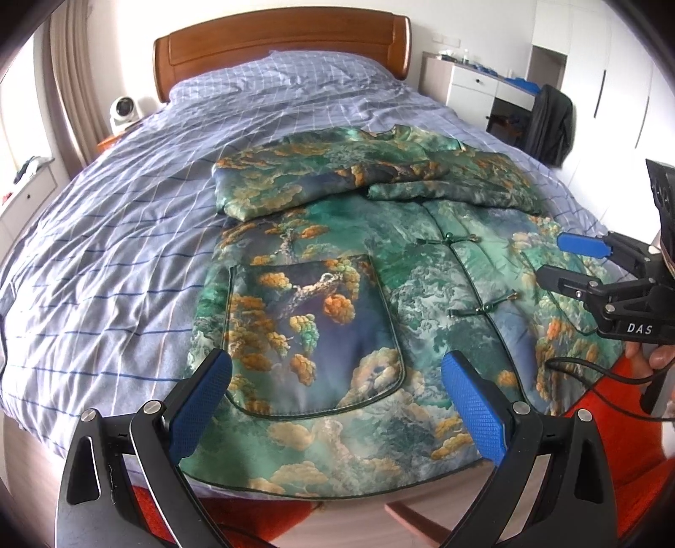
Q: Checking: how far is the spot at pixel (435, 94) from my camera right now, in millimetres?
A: around 1482 millimetres
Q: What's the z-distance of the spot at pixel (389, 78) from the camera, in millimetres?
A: around 1234 millimetres
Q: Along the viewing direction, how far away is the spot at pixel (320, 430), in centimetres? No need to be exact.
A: around 15 centimetres
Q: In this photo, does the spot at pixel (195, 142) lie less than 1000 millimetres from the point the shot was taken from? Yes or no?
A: yes
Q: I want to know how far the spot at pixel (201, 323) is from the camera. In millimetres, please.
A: around 195 millimetres
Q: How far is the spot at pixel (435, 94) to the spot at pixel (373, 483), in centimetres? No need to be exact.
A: around 215 centimetres
